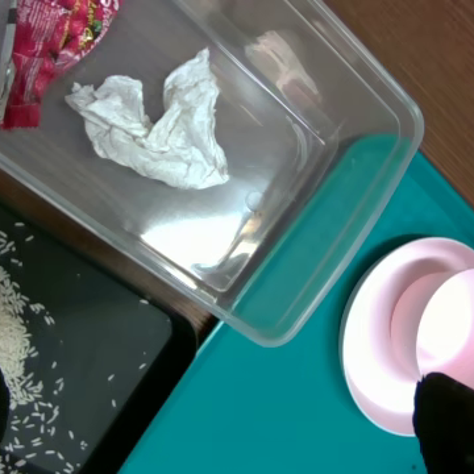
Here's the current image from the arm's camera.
How would the gripper need to translate, in its own coordinates, for its tips to touch the red wrapper? Answer in a sentence.
My fingers reach the red wrapper once I move 100 mm to the left, 75 mm up and 240 mm forward.
How far must the end effector move forward until its tips are level with the black tray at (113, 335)? Answer in a sentence.
The gripper's remaining advance to be level with the black tray is 191 mm.
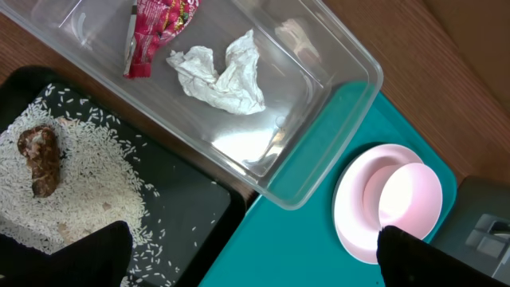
How would the gripper need to translate, in its own coordinates, for its tips to touch the red wrapper? Answer in a sentence.
My fingers reach the red wrapper once I move 100 mm to the left, 75 mm up and 240 mm forward.
How far must the end effector move forward until its tips are level with the black tray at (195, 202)? Answer in a sentence.
The gripper's remaining advance to be level with the black tray is 192 mm.
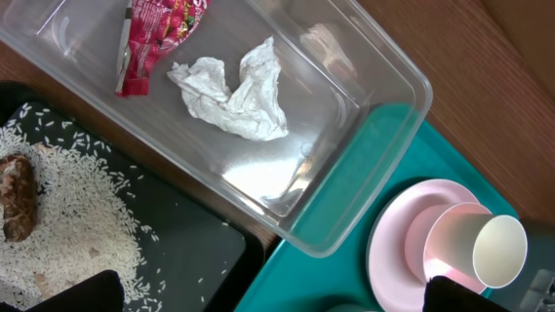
How would the gripper need to translate, in its own coordinates, for its tips to touch the red wrapper? Answer in a sentence.
My fingers reach the red wrapper once I move 99 mm to the left, 73 mm up and 237 mm forward.
How far must the end effector move forward until its tips are level with the teal tray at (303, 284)? Answer in a sentence.
The gripper's remaining advance to be level with the teal tray is 202 mm.
